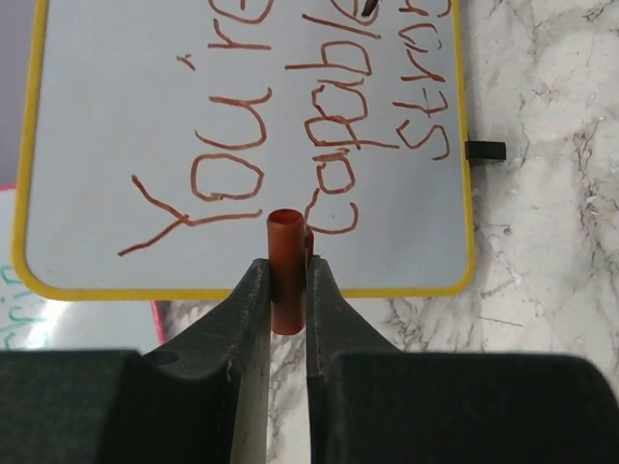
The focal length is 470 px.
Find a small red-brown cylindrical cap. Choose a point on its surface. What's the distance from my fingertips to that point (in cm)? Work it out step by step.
Where the fingertips would meet: pixel (291, 270), depth ~ 14.9 cm
Small red-brown cylindrical cap: pixel (288, 255), depth ~ 13.6 cm
Ahead = object depth - fingertip depth = 13.6 - 14.9 = -1.3 cm
Right of the fingertips ~ 0.0 cm
Down from the fingertips ~ -0.6 cm
Distance = sqrt(ahead**2 + right**2 + down**2) = sqrt((-1.3)**2 + 0.0**2 + (-0.6)**2) = 1.4 cm
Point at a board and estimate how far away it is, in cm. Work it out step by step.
Position in the image: (231, 103)
Opposite edges: (25, 124), (465, 124)
Apparent size = 465 - 25 = 440 px
Real size ~ 27.9 cm
Depth = focal length * real size / apparent size = 470 * 27.9 / 440 = 29.8 cm
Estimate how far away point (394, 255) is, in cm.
30.2
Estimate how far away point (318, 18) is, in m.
0.310
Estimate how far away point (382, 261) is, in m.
0.298
